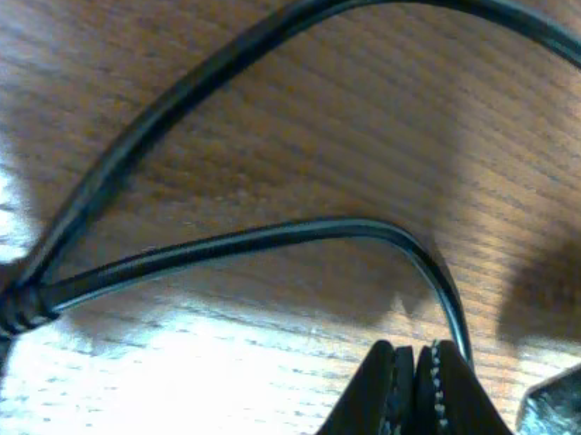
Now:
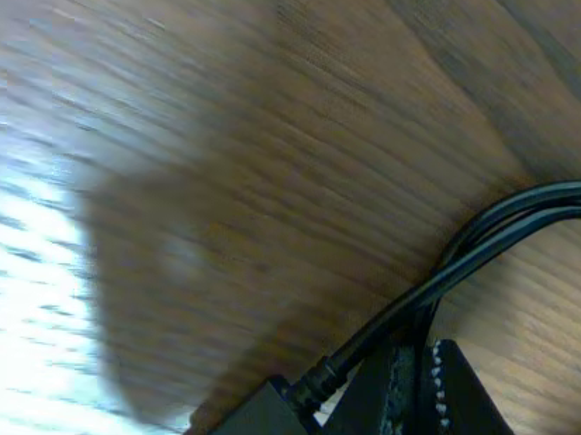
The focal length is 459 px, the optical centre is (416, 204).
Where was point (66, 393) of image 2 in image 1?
out of view
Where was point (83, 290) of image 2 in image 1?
out of view
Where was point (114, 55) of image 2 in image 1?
out of view
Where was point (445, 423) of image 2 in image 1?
on the gripper
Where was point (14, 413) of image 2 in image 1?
out of view
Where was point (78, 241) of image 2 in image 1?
out of view
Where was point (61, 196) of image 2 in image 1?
out of view
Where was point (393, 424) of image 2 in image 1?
on the gripper
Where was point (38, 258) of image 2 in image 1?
out of view
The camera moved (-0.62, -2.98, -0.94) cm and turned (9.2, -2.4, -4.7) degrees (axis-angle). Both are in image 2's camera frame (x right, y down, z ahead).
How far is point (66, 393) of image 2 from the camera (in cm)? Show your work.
In image 1: out of view, so can't triangulate
Estimated depth ≈ 7.7 cm
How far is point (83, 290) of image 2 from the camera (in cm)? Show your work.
In image 1: out of view, so can't triangulate
Estimated depth ≈ 7.4 cm
